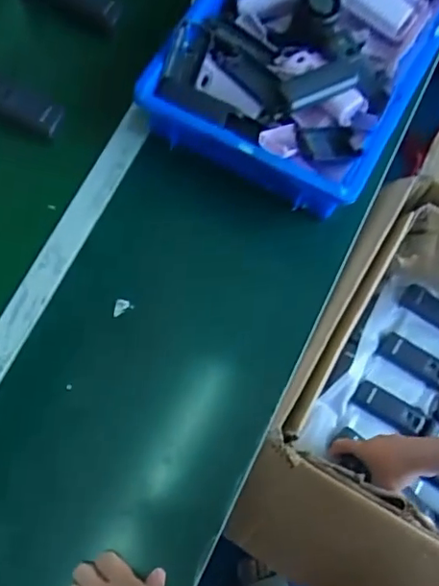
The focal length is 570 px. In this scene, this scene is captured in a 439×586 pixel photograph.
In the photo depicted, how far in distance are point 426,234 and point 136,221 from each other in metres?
0.39

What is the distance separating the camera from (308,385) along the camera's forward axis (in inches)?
27.46

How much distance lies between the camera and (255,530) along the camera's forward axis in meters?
0.72

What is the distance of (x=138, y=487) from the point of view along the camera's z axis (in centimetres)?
97.2

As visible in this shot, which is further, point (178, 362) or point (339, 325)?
point (178, 362)

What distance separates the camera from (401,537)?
25.06 inches

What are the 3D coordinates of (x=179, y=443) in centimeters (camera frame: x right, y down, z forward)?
(-7.2, 27.0, 99.3)

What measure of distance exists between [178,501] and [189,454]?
0.301 feet

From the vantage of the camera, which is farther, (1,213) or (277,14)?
(1,213)

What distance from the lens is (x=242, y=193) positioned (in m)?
0.80

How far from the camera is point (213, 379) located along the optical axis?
3.222 feet

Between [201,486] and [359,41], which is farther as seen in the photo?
[201,486]

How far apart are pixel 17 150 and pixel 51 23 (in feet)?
1.03

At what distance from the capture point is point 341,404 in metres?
0.85

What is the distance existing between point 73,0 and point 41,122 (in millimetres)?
274

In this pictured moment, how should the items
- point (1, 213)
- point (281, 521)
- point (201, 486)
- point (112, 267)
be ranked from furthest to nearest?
point (201, 486), point (1, 213), point (112, 267), point (281, 521)

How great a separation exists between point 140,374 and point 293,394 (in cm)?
30.5

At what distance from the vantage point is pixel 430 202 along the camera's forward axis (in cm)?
82.0

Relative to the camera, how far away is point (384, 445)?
0.72 m

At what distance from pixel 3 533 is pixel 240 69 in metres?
0.74

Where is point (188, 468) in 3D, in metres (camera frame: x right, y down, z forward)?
(-0.056, 0.321, 1.010)

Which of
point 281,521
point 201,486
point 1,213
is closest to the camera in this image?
point 281,521

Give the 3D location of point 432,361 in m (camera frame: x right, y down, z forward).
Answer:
(0.314, 0.108, 0.888)
